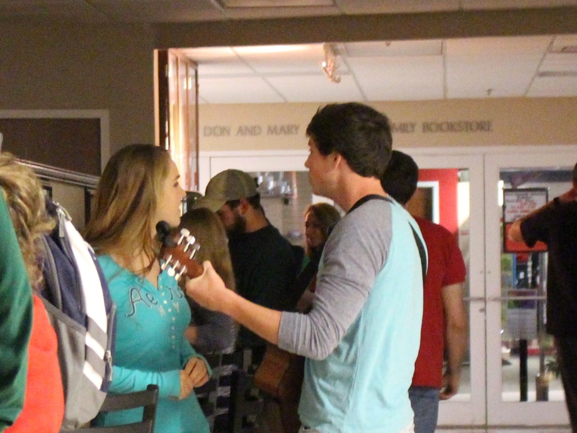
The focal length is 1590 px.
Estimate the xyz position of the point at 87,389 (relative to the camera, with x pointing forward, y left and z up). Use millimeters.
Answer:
(3110, 395, -340)

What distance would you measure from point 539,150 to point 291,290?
7946mm

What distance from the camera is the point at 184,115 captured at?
1109cm

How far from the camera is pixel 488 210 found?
13670mm

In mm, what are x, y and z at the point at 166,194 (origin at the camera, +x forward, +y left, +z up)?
(4133, 316, 58)

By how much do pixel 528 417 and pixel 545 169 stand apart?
2.12 meters

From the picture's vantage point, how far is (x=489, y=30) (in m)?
9.85

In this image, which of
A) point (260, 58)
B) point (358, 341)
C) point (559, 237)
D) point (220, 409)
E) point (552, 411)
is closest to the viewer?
point (358, 341)

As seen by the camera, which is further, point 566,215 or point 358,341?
point 566,215

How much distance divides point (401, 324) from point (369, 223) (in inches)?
9.8

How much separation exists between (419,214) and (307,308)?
209 centimetres

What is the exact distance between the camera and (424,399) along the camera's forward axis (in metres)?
5.60

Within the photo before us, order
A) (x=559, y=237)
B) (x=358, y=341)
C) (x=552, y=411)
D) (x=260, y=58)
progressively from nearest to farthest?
(x=358, y=341)
(x=559, y=237)
(x=260, y=58)
(x=552, y=411)

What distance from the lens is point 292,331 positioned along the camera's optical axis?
3625mm

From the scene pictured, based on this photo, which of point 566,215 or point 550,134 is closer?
point 566,215

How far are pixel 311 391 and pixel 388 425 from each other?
7.6 inches

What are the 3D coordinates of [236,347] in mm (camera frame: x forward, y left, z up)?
(5836, 190, -481)

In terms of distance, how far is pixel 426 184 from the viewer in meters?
13.9

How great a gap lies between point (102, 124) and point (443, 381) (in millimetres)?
4546

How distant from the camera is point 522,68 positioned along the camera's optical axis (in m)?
12.1

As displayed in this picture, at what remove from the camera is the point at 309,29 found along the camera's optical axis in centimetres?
995

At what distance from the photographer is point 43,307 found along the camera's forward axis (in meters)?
2.83

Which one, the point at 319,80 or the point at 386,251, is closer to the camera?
the point at 386,251
